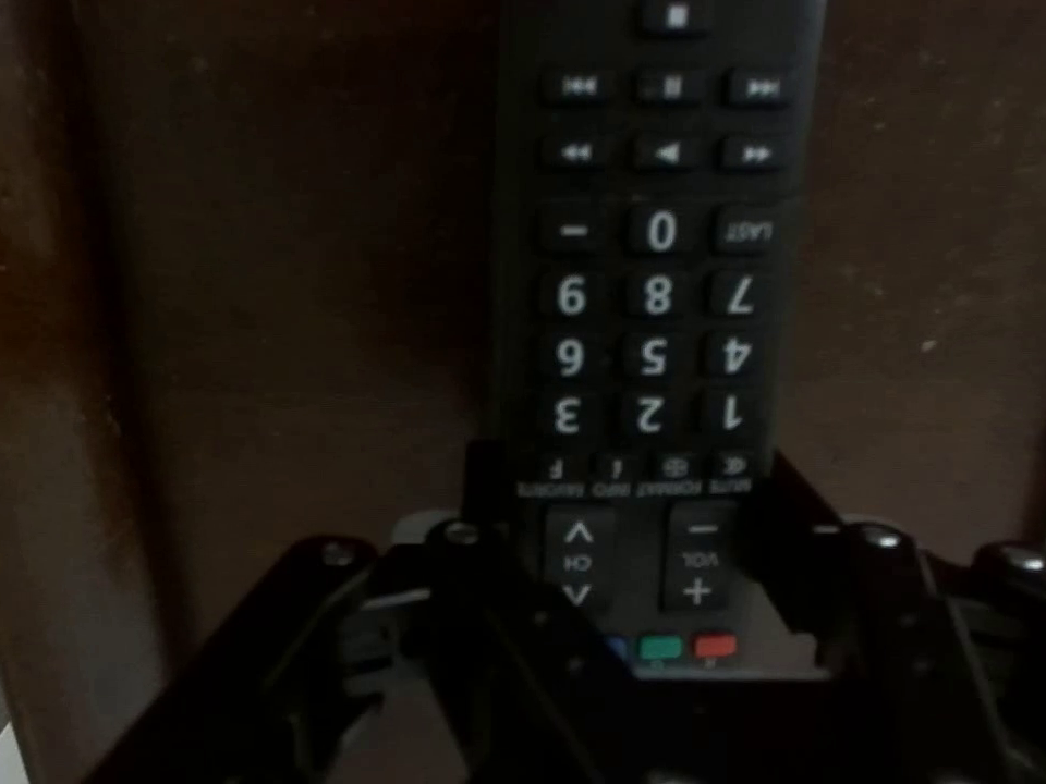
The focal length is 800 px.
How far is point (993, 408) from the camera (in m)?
0.195
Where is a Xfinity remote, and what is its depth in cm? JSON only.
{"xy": [656, 88], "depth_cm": 12.7}
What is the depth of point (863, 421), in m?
0.196
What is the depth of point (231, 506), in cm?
20.3
